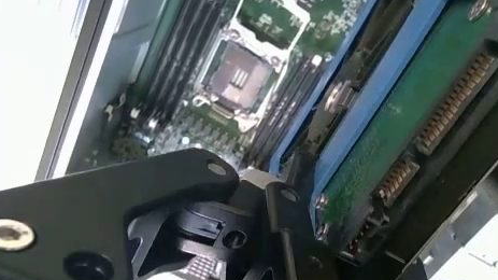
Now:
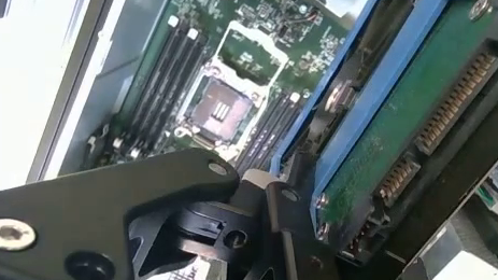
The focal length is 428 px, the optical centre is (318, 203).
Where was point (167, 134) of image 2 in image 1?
[185, 103]
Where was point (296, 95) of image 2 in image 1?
[317, 58]
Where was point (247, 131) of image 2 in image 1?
[267, 99]
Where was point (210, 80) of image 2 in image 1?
[228, 44]
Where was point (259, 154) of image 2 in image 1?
[280, 123]
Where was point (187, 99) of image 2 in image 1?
[205, 66]
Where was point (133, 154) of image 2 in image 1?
[151, 125]
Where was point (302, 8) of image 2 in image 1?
out of view
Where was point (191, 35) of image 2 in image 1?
out of view
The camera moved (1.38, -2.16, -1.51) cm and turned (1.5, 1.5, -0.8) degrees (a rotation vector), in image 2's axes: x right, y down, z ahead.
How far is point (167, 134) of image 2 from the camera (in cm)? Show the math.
Same point in image 1: (185, 103)
Lens distortion: small
Corrected for the turn = (185, 103) rotated by (-1.5, -1.5, 0.8) degrees = (175, 112)
Shift in y = 112 - 134 = -22 px
Pixels from centre = 112 - 203 = -91 px
Depth = (focal length * move down - pixels from centre * move ahead) / shift = (428 * (-2.16) - (-91) * (-1.51)) / (-22) = (-924.48 - 137.41) / (-22) = -1061.89 / (-22) = 48.3 cm
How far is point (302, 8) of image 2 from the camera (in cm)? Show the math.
Same point in image 1: out of view, so can't triangulate
Depth by eye ≈ 42.4 cm
